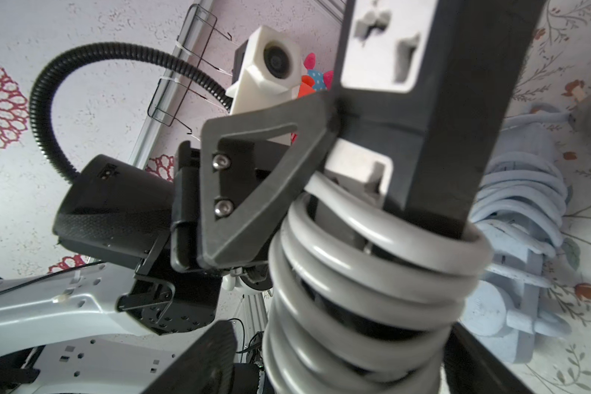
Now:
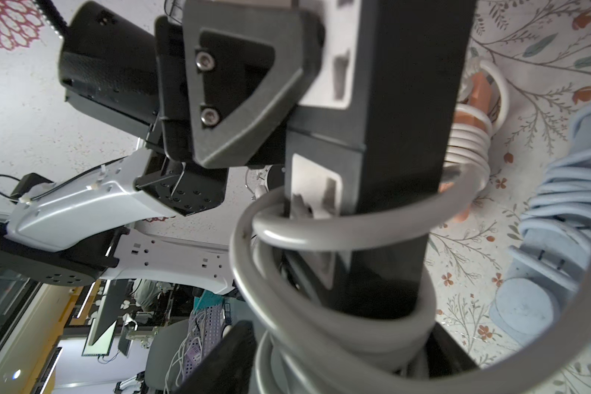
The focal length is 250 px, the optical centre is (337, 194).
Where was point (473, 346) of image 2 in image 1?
hidden
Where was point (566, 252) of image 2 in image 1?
[504, 248]
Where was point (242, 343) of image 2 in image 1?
on the gripper
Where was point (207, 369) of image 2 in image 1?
on the gripper
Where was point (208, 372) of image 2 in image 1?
on the gripper
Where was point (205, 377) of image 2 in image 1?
on the gripper
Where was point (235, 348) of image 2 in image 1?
on the gripper
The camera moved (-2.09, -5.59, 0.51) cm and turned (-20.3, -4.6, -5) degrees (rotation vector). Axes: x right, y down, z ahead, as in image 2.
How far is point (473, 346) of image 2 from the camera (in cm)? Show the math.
Same point in image 1: hidden, so can't triangulate
Depth by eye ≈ 25.2 cm
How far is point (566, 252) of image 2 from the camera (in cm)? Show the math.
Same point in image 1: (504, 248)
Lens distortion: small
With the camera's turn undone = (504, 248) rotated by (20.3, 4.6, 5) degrees = (529, 175)
Shift in y = 175 - 252 = -77 px
Pixels from centre = 175 - 194 = -19 px
Depth = (focal length · move down - pixels from centre · move ahead) / shift = (250 · (-5.59) - (-19) · 0.51) / (-77) = (-1397.5 - (-9.69)) / (-77) = -1387.81 / (-77) = 18.0 cm
